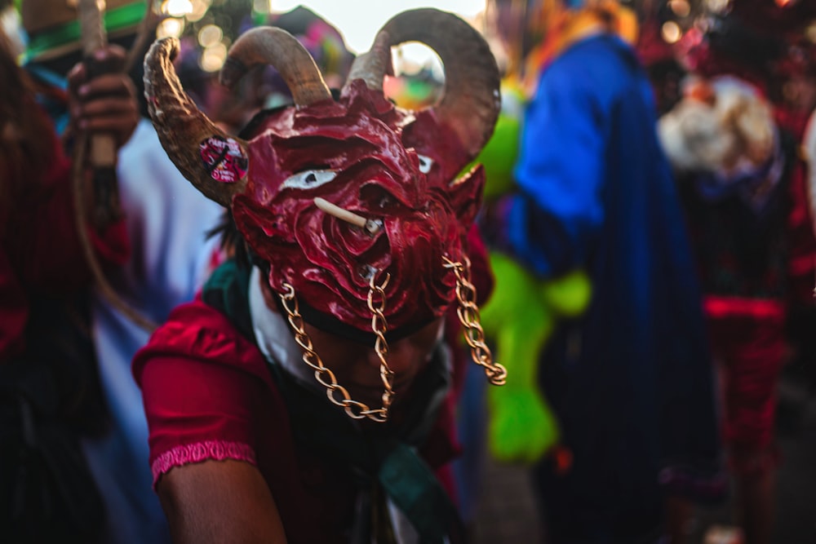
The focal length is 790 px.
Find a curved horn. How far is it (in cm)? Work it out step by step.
Location: (185, 124)
Edges: (149, 50), (226, 205)
Apparent size = √((226 - 149)² + (205 - 50)²) = 173 px
True size ≈ 16.6 cm
Depth = focal length × true size / apparent size = 790 × 16.6 / 173 = 75.8 cm
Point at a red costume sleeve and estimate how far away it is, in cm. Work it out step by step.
Location: (200, 390)
Edges: (197, 302), (200, 460)
Apparent size = √((200 - 197)² + (460 - 302)²) = 158 px
True size ≈ 16.5 cm
Depth = focal length × true size / apparent size = 790 × 16.5 / 158 = 82.5 cm
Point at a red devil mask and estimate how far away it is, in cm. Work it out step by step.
Location: (346, 168)
Edges: (150, 104), (476, 210)
Apparent size = √((476 - 150)² + (210 - 104)²) = 343 px
True size ≈ 33.2 cm
Depth = focal length × true size / apparent size = 790 × 33.2 / 343 = 76.5 cm
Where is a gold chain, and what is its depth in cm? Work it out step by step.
Location: (327, 374)
Edges: (286, 283), (383, 422)
Apparent size = √((383 - 286)² + (422 - 283)²) = 169 px
True size ≈ 16.2 cm
Depth = focal length × true size / apparent size = 790 × 16.2 / 169 = 75.7 cm
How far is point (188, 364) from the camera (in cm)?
83.3
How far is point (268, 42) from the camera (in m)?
0.803
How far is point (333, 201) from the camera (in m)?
0.753
